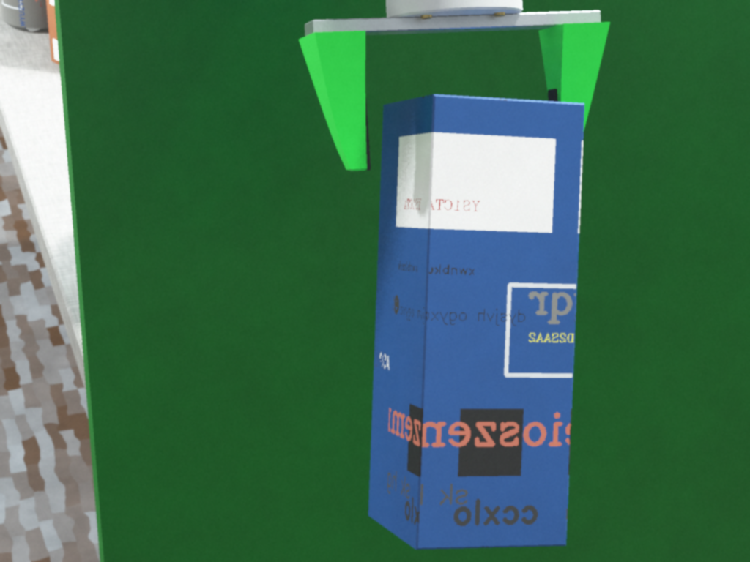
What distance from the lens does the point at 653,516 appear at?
3.632 feet

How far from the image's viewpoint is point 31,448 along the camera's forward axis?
2393 mm

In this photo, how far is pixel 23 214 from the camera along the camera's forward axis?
10.203ft

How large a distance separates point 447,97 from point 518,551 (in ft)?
1.672

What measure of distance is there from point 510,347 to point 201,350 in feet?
0.994

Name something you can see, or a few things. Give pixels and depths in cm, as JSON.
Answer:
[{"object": "box", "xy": [475, 320], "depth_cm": 65.9}]

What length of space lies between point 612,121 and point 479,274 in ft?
1.026

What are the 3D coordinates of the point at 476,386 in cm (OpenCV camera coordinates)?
(4.3, 4.5, 66.1)

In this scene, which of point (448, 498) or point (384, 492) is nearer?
point (448, 498)

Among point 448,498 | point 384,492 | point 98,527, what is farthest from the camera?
point 98,527

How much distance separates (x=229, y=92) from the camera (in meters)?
0.850

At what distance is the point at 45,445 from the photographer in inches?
94.51

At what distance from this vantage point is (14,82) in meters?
1.442

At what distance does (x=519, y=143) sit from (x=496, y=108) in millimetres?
18

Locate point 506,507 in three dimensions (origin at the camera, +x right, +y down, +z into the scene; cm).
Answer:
(5.7, 9.8, 66.7)

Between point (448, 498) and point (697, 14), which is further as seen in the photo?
point (697, 14)

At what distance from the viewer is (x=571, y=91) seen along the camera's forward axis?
699 mm

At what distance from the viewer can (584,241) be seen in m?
0.975
